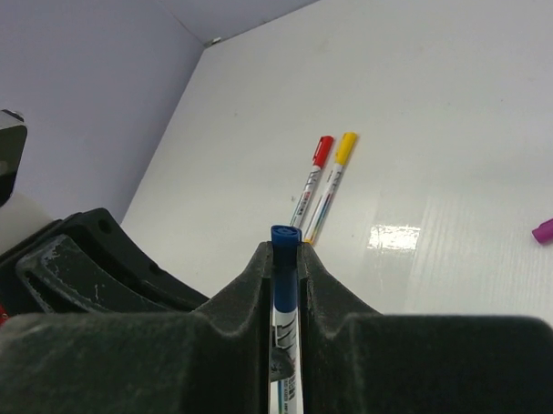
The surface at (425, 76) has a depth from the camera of 38.0 centimeters.
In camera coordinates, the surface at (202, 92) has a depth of 73.1 centimeters.
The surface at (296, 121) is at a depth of 49.0 centimeters.
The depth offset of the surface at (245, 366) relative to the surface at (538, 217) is -20.2 centimeters.
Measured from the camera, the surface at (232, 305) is 8.3 centimeters away.
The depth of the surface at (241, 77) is 64.9 centimeters.
